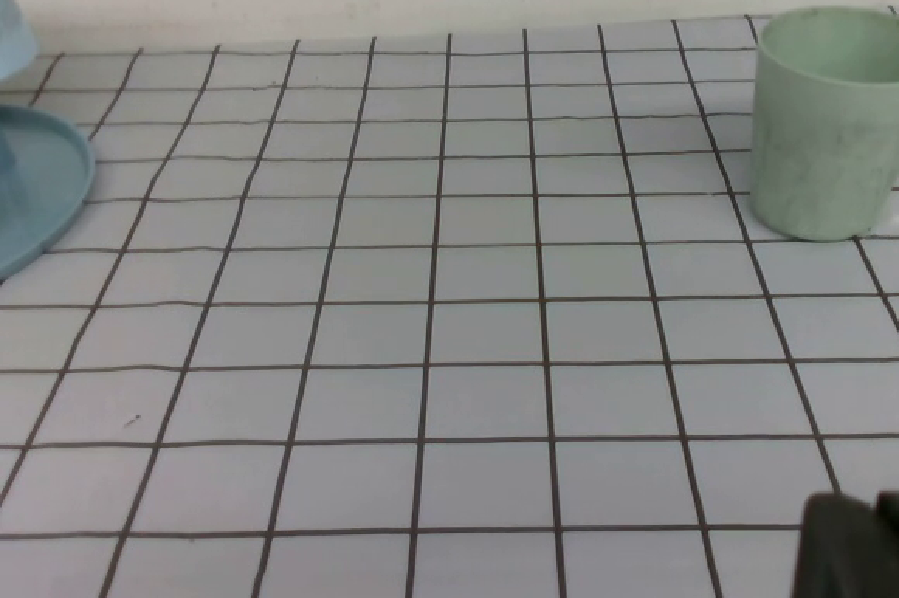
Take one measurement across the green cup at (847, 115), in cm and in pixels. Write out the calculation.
Real size: about 9.8 cm
Endpoints: (836, 239), (857, 9)
Size in pixels = sqrt((857 - 836)^2 + (239 - 9)^2) = 231 px
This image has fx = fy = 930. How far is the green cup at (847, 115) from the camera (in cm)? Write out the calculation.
Depth = focal length * real size / size in pixels = 930 * 9.8 / 231 = 39.5 cm
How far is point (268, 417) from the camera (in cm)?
33.5
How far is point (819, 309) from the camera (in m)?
0.377
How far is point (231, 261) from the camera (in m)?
0.401
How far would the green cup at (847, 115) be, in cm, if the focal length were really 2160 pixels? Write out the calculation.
Depth = focal length * real size / size in pixels = 2160 * 9.8 / 231 = 91.6 cm
